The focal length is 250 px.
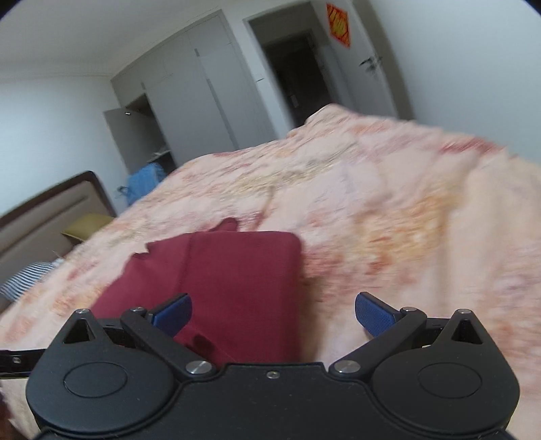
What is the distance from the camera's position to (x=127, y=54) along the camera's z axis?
2.363m

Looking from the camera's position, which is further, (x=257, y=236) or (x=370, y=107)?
(x=370, y=107)

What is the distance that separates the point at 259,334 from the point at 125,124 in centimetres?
367.2

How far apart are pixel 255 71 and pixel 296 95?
4.871ft

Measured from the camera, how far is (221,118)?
9.085 ft

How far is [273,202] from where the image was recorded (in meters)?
0.436

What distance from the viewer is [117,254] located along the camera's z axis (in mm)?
600

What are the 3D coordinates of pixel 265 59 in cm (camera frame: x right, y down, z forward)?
(-9.6, -198.8, 244.2)

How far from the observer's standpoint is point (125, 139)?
2772 millimetres

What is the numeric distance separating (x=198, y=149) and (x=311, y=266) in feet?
10.110

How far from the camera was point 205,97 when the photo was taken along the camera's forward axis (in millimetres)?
2662

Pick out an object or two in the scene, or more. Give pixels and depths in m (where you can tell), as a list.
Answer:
- garment (233,281): 0.197 m
- quilt (405,210): 0.247 m
- red diamond-shaped decoration (338,24): 1.833 m
- padded headboard (44,216)
- yellowish pillow (88,224): 1.615 m

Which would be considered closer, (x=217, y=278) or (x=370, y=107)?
(x=217, y=278)

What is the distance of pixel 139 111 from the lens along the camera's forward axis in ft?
10.166

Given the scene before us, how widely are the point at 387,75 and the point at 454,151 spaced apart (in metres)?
2.472

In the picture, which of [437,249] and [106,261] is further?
[106,261]

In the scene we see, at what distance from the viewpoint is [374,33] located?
182.2 centimetres

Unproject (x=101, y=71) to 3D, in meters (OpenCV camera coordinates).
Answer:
(-2.352, -2.185, 2.321)
